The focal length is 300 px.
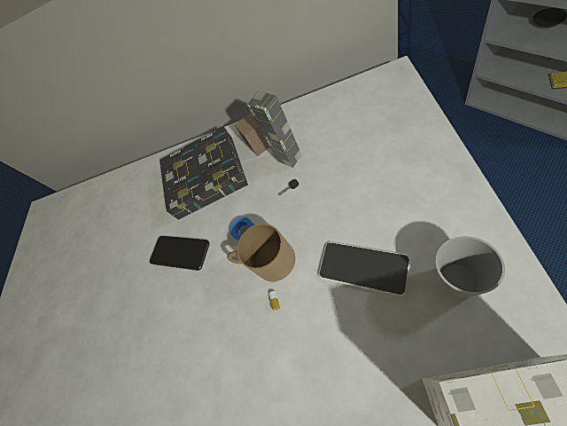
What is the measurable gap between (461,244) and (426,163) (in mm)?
217

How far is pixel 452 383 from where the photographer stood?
27.4 cm

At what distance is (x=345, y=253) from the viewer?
570mm

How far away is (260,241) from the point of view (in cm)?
62.2

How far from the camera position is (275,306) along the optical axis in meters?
0.561

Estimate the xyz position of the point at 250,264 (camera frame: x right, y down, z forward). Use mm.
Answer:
(-66, 101, 594)

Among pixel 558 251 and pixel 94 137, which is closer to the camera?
pixel 94 137

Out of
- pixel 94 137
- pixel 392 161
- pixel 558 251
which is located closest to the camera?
pixel 392 161

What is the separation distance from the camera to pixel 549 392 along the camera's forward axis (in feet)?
0.825

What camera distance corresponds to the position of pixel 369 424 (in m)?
0.448

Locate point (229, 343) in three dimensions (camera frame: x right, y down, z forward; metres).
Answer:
(-0.102, 0.248, 0.572)

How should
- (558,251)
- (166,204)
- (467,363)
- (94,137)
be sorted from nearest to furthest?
(467,363) < (166,204) < (94,137) < (558,251)

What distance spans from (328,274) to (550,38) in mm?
1475

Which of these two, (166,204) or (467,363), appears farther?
(166,204)

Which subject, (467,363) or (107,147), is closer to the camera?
(467,363)

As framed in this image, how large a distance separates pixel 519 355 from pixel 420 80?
592 mm

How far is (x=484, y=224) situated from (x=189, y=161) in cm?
65.9

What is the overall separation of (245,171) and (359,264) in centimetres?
37.0

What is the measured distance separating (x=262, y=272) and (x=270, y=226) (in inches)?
3.32

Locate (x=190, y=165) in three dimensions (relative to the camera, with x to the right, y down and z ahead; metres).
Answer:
(-0.238, -0.121, 0.761)

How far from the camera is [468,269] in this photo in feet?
1.628

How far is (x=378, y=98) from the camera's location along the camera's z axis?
72.8 centimetres

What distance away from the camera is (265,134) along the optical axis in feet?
2.122
